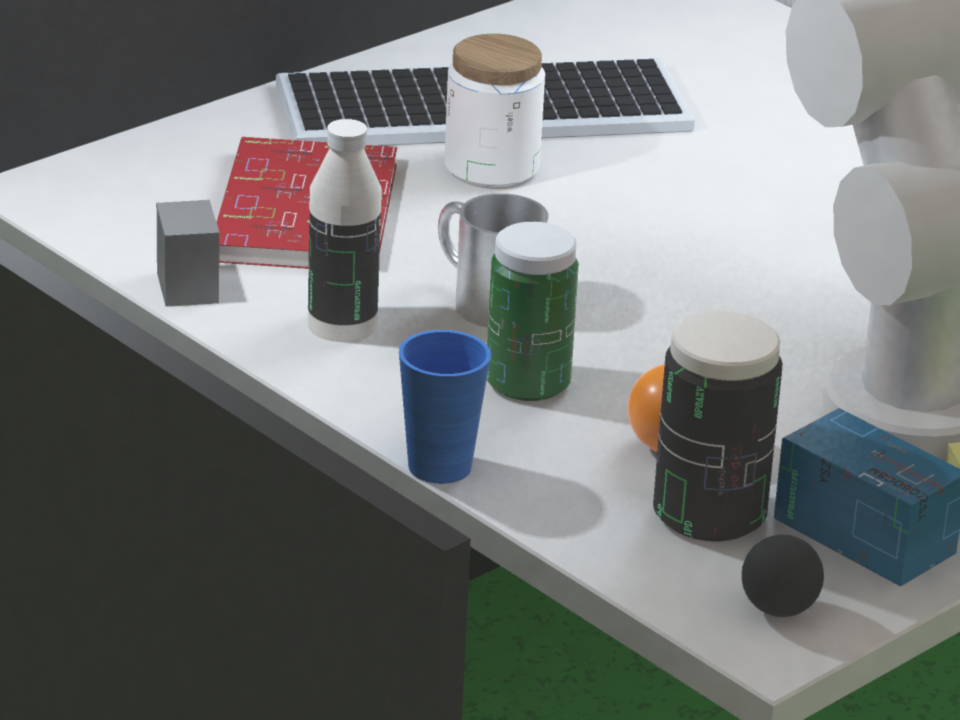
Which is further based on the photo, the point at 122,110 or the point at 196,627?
the point at 122,110

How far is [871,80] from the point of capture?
2.315m

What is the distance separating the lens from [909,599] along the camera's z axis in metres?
2.247

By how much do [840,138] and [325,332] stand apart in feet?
1.946

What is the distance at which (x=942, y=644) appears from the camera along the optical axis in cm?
336.6

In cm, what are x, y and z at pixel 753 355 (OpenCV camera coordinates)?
(19.0, -0.3, 223.4)

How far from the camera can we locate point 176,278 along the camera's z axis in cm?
254.9

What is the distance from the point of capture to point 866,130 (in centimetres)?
235.1

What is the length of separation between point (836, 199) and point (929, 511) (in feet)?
0.864

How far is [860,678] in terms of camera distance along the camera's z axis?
7.208ft

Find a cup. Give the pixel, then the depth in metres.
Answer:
(442, 402), 2.307 metres

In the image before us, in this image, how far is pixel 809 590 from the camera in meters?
2.193

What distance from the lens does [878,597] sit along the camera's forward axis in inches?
88.47

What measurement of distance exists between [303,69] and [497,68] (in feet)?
0.981

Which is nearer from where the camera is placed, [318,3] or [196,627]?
[196,627]

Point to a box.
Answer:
(869, 496)

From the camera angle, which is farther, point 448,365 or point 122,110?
point 122,110

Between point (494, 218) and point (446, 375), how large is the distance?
312mm

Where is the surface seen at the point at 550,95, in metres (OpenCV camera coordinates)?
(0.063, -0.237, 2.889)
